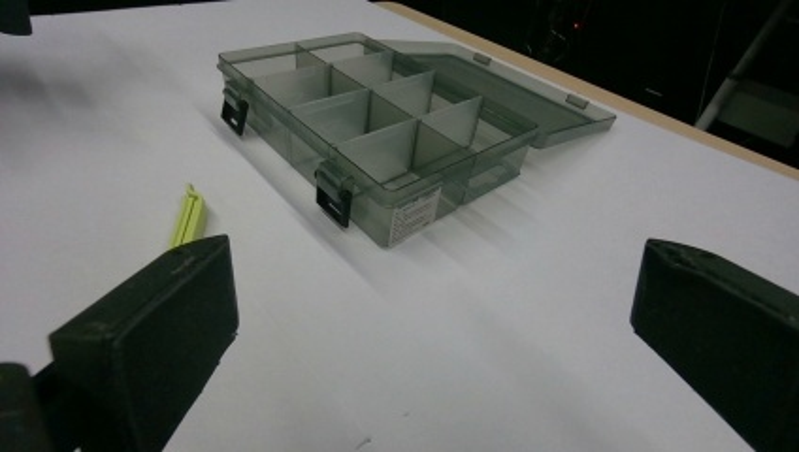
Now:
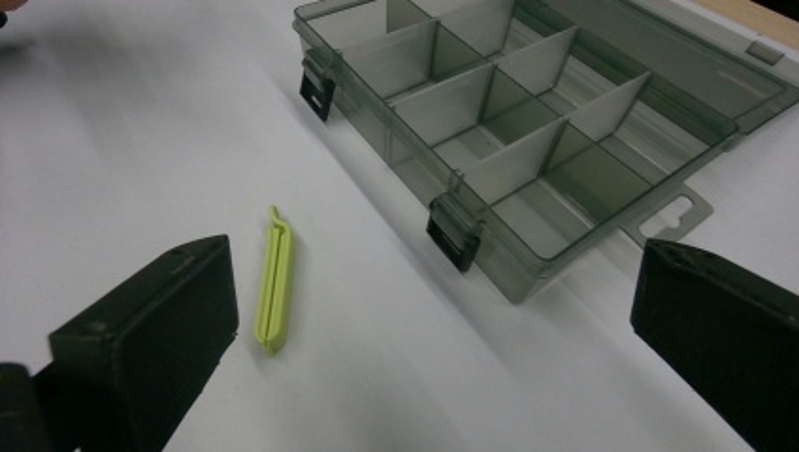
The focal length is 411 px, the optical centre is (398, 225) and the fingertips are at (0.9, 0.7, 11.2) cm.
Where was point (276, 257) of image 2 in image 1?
[188, 218]
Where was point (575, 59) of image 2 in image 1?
[438, 96]
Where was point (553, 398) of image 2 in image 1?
[411, 308]
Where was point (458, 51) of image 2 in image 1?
[347, 85]
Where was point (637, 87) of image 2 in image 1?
[476, 107]
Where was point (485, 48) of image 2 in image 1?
[368, 83]
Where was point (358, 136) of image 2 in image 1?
[269, 148]
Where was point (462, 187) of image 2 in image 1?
[338, 156]
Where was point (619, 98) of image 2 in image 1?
[462, 114]
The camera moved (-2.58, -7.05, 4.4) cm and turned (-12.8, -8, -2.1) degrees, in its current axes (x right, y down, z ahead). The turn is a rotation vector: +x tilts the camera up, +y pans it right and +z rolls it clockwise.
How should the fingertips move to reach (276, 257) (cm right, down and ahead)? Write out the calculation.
Match in image 1: (188, 218)
Lens distortion: small
With the camera's turn undone = (188, 218) rotated by (12.8, 8, 2.1) degrees = (253, 121)
Shift in y = 121 - 257 = -136 px
Pixels from centre = 121 - 225 = -104 px
Depth = (focal length · move down - pixels from centre · move ahead) / shift = (411 · (-7.05) - (-104) · 4.4) / (-136) = (-2897.55 - (-457.6)) / (-136) = -2439.95 / (-136) = 17.9 cm
Right of the camera = (x - centre x) · depth / focal length = (276 - 398) · 17.9 / 411 = -5.3 cm
Down from the camera = (y - centre y) · depth / focal length = (257 - 225) · 17.9 / 411 = 1.4 cm
Offset = (right, down, depth) - fingertips = (-5.3, 1.4, 17.9) - (0.9, 0.7, 11.2) = (-6.2, 0.7, 6.7) cm
Would closing now pinch that exact spot? no
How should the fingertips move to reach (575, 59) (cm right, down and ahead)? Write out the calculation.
Match in image 1: (438, 96)
Lens distortion: small
With the camera's turn undone = (438, 96) rotated by (12.8, 8, 2.1) degrees = (512, -17)
Shift in y = -17 - 59 = -76 px
Pixels from centre = -17 - 225 = -242 px
Depth = (focal length · move down - pixels from centre · move ahead) / shift = (411 · (-7.05) - (-242) · 4.4) / (-76) = (-2897.55 - (-1064.8)) / (-76) = -1832.75 / (-76) = 24.1 cm
Right of the camera = (x - centre x) · depth / focal length = (575 - 398) · 24.1 / 411 = 10.4 cm
Down from the camera = (y - centre y) · depth / focal length = (59 - 225) · 24.1 / 411 = -9.7 cm
Offset = (right, down, depth) - fingertips = (10.4, -9.7, 24.1) - (0.9, 0.7, 11.2) = (9.5, -10.4, 12.9) cm
Would closing now pinch that exact spot? no
